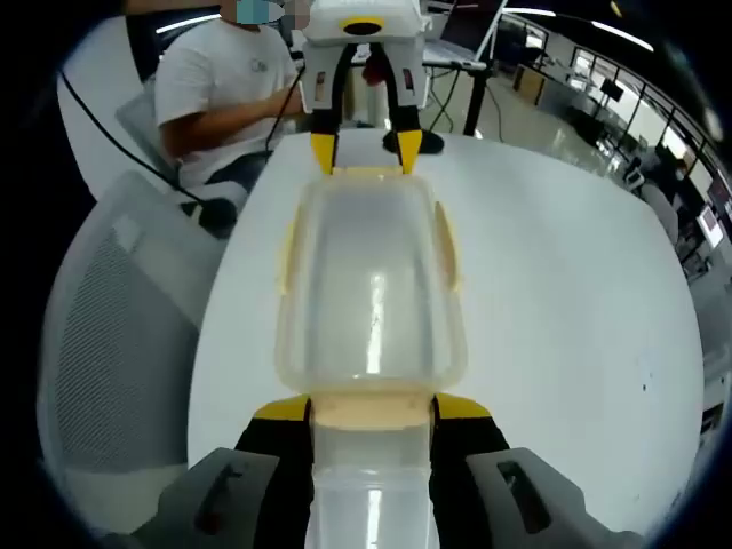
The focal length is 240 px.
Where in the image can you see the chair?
(113,342)

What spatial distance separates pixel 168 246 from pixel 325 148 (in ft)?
0.711

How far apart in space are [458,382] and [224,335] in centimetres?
22.6

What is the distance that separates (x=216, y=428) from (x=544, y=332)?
34.7 centimetres

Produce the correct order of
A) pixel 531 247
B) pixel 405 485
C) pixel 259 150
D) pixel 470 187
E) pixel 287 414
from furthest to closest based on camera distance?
pixel 259 150 → pixel 470 187 → pixel 531 247 → pixel 405 485 → pixel 287 414

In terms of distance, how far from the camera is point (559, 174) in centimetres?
35.9

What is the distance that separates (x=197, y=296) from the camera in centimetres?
24.3

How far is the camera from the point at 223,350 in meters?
0.202

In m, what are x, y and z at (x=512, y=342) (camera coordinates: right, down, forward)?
(0.141, 0.060, 0.203)

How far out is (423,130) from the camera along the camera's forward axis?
343 mm

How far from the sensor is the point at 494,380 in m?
0.187

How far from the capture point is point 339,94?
15.4cm

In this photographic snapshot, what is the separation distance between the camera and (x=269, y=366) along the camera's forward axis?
197 mm

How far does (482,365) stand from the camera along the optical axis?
195 millimetres

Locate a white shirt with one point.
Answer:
[222, 80]

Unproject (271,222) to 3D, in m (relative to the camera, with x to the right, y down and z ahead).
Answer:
(-0.122, -0.074, 0.278)

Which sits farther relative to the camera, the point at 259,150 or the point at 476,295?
the point at 259,150

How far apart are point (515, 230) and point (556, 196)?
0.173m

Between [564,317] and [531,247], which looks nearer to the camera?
[564,317]
